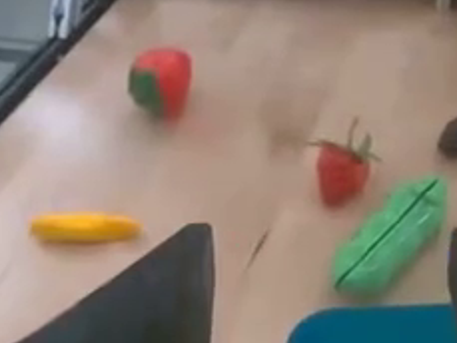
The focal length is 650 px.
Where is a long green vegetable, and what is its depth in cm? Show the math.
Pixel: (398, 230)
Edge pixels: (371, 217), (413, 257)
Span in the image = sqrt((413 - 371)^2 + (257 - 217)^2) = 58 px
Physical span ≈ 2.9 cm
Distance = focal length * physical span / span in the image = 650 * 2.9 / 58 = 32.5 cm
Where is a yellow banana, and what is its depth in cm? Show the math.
Pixel: (64, 226)
Edge pixels: (30, 228), (138, 228)
Span in the image = 138 - 30 = 108 px
Physical span ≈ 6.5 cm
Distance = focal length * physical span / span in the image = 650 * 6.5 / 108 = 39.1 cm
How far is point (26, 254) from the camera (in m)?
0.389
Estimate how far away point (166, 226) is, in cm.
39.2
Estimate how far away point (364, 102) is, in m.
0.456
